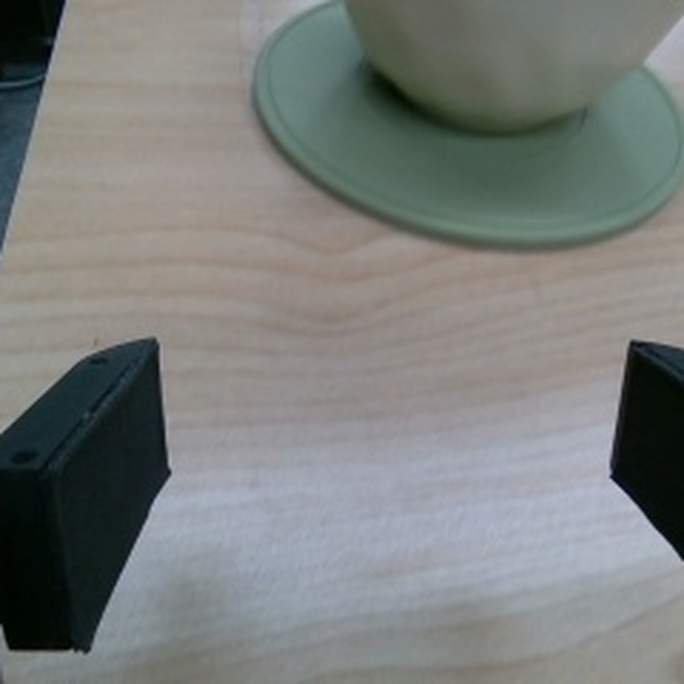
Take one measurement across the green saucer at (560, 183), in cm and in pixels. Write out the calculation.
Actual span ≈ 14.8 cm
Edges: (254, 91), (680, 182)
Span in pixels = √((680 − 254)² + (182 − 91)²) = 436 px
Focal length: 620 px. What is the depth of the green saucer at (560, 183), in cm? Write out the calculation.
Depth = focal length × actual span / span in pixels = 620 × 14.8 / 436 = 21.0 cm
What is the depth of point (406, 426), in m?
0.148
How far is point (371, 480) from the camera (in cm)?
13.9
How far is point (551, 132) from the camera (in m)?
0.215
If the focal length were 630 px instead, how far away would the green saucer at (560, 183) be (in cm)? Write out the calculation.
Depth = focal length × actual span / span in pixels = 630 × 14.8 / 436 = 21.4 cm
